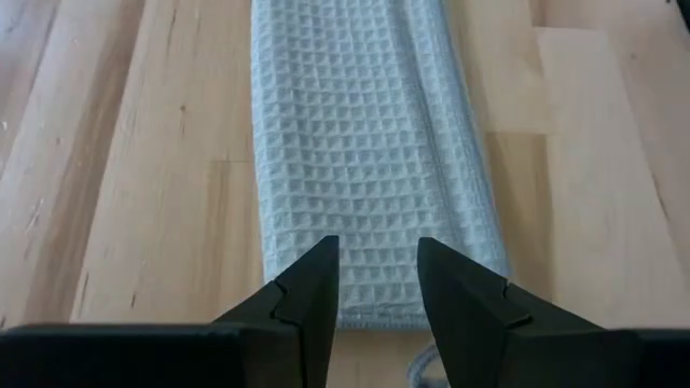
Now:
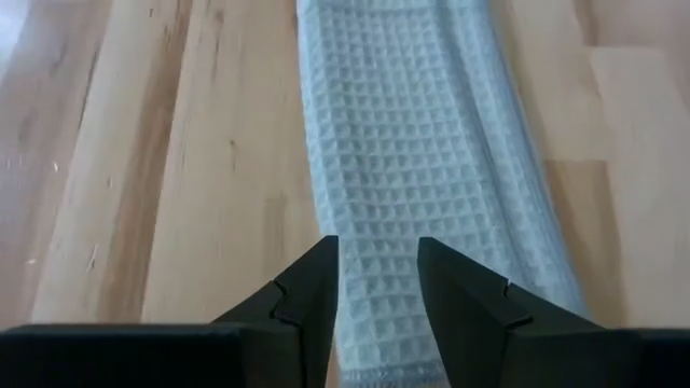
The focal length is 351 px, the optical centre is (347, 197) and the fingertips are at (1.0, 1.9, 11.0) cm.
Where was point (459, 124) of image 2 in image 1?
[402, 93]
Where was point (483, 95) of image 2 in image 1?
[428, 67]
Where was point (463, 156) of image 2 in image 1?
[403, 123]
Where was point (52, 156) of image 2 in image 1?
[3, 115]
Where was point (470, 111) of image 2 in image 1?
[414, 82]
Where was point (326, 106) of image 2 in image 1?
[271, 71]
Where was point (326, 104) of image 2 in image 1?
[271, 69]
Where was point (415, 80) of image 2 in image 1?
[362, 52]
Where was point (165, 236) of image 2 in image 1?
[110, 194]
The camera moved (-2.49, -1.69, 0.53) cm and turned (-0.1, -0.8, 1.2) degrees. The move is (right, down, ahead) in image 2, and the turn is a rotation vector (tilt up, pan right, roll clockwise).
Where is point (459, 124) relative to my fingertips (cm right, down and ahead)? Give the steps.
Same point in image 1: (402, 93)
Lens distortion: small
Without the rotation = (402, 93) rotated by (0.1, 0.8, -1.2) degrees = (405, 91)
Shift in x = 405 - 459 = -54 px
Pixels from centre = 405 - 347 = 58 px
Depth = (focal length * move right - pixels from centre * move ahead) / shift = (351 * (-2.49) - 58 * 0.53) / (-54) = (-873.99 - 30.74) / (-54) = -904.73 / (-54) = 16.8 cm
Right of the camera = (x - centre x) * depth / focal length = (459 - 347) * 16.8 / 351 = 5.4 cm
Down from the camera = (y - centre y) * depth / focal length = (124 - 197) * 16.8 / 351 = -3.5 cm
Offset = (right, down, depth) - fingertips = (5.4, -3.5, 16.8) - (1.0, 1.9, 11.0) = (4.4, -5.4, 5.8) cm
Between the fingers? no
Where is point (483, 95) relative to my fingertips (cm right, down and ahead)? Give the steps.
Same point in image 1: (428, 67)
Lens distortion: small
Without the rotation = (428, 67) rotated by (0.1, 0.8, -1.2) degrees = (430, 64)
Shift in x = 430 - 483 = -53 px
Pixels from centre = 430 - 347 = 83 px
Depth = (focal length * move right - pixels from centre * move ahead) / shift = (351 * (-2.49) - 83 * 0.53) / (-53) = (-873.99 - 43.99) / (-53) = -917.98 / (-53) = 17.3 cm
Right of the camera = (x - centre x) * depth / focal length = (483 - 347) * 17.3 / 351 = 6.7 cm
Down from the camera = (y - centre y) * depth / focal length = (95 - 197) * 17.3 / 351 = -5.0 cm
Offset = (right, down, depth) - fingertips = (6.7, -5.0, 17.3) - (1.0, 1.9, 11.0) = (5.7, -6.9, 6.3) cm
Between the fingers? no
